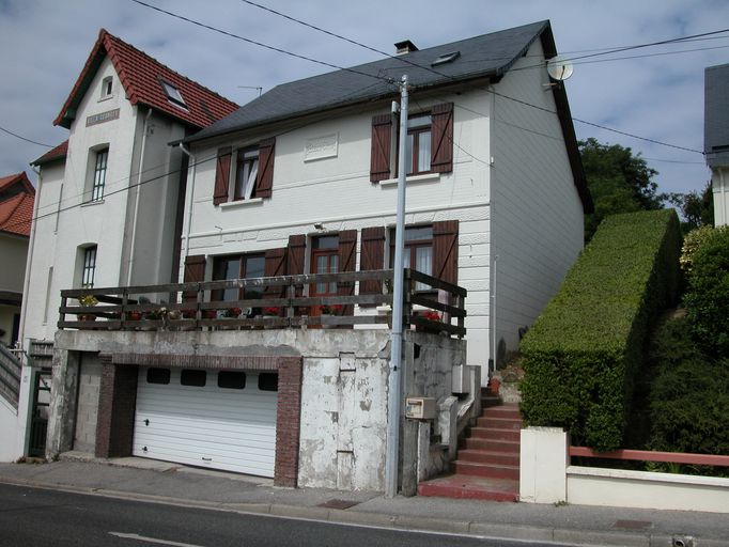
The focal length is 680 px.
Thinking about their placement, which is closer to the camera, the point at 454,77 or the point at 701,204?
the point at 454,77

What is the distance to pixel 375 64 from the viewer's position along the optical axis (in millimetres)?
20297

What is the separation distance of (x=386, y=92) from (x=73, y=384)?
9.78m

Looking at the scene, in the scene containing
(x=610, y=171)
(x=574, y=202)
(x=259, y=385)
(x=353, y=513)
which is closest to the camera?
(x=353, y=513)

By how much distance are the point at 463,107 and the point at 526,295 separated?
4.79 metres

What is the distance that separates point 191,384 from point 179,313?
74.0 inches

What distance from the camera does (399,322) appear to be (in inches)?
415

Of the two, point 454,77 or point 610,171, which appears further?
point 610,171

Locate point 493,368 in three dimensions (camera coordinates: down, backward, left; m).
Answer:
(1.96, -14.01, -2.67)

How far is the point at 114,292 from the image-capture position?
15.1 meters

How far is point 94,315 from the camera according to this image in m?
15.6

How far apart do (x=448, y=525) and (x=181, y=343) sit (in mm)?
7162

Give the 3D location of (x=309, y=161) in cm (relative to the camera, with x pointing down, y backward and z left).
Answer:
(-283, -1714, 139)

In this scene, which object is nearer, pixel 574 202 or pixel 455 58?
pixel 455 58

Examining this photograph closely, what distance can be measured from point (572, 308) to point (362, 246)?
18.9 feet

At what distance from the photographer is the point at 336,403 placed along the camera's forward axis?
37.0ft

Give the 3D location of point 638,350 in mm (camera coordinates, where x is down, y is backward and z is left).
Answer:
(1253, -10938, -4433)

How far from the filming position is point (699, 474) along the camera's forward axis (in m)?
9.05

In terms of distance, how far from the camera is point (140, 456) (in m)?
14.7

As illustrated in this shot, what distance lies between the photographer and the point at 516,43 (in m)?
16.8

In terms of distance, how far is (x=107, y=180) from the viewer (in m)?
19.8

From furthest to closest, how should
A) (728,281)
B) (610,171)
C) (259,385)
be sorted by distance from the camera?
(610,171) > (259,385) > (728,281)

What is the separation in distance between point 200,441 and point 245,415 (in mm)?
1316
